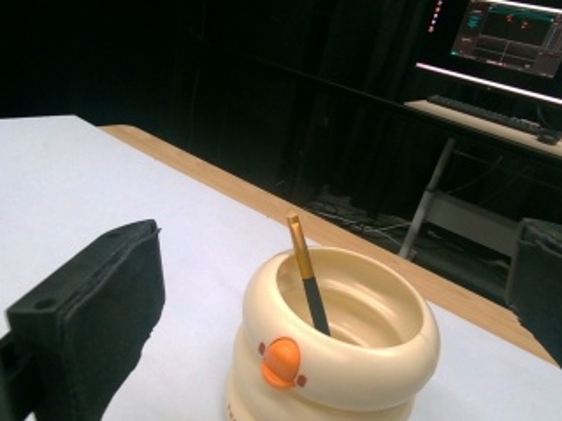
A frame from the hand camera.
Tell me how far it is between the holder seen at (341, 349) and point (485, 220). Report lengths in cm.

163.8 centimeters

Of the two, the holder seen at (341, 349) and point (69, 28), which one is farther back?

Point (69, 28)

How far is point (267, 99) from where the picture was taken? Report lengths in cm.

156.6 centimeters

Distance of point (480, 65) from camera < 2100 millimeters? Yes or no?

Yes

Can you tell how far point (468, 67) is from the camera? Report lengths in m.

1.405 meters

